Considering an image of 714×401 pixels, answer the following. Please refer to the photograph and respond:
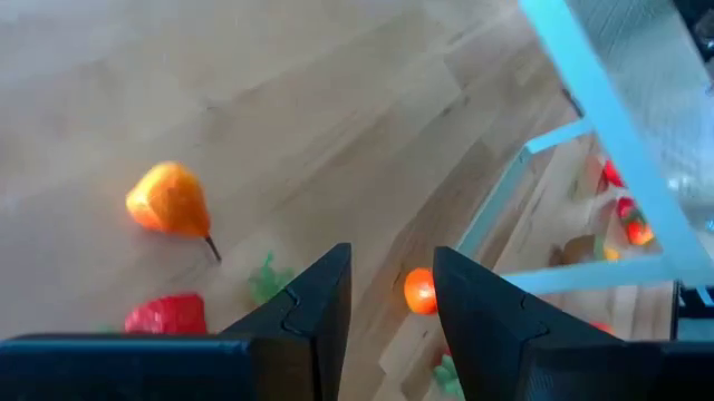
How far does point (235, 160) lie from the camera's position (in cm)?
20.4

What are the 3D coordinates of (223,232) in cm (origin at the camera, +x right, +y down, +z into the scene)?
(-7.2, 1.5, 19.0)

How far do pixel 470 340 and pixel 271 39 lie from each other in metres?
0.23

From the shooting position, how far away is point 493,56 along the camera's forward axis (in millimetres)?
416

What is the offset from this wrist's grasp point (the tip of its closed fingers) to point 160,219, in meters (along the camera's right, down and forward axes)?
(-0.094, -0.012, 0.043)

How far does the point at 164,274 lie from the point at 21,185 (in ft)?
0.22

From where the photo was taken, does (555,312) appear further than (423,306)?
No

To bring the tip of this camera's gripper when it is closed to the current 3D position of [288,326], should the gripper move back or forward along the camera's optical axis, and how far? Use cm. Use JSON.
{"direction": "back", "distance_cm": 4.9}

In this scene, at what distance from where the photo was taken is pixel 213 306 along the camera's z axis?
0.18 metres

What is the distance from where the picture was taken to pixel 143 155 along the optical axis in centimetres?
17.8

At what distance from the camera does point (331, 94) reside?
25.8 centimetres

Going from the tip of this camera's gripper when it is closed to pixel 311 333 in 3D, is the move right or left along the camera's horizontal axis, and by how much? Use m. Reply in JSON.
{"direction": "left", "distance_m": 0.018}

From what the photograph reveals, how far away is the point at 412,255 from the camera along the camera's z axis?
0.26 meters

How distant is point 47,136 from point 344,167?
15.6 cm

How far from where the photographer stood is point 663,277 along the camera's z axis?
0.524 feet

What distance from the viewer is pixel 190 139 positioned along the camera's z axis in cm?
19.3

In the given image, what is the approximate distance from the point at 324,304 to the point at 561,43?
12.9 centimetres

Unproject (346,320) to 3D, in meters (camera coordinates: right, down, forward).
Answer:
(-0.003, 0.030, 0.094)

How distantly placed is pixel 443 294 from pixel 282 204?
139mm

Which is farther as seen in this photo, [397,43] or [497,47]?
[497,47]

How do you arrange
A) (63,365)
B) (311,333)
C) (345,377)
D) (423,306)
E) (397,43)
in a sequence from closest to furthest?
(63,365) < (311,333) < (345,377) < (423,306) < (397,43)

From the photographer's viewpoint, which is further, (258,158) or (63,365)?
(258,158)

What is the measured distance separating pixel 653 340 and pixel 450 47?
0.45m

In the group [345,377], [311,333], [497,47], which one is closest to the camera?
[311,333]

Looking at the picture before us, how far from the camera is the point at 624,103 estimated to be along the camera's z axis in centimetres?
13.3

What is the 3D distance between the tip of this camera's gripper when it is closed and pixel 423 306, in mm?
135

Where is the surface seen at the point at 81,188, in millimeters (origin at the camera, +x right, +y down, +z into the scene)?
(-124, -7, 160)
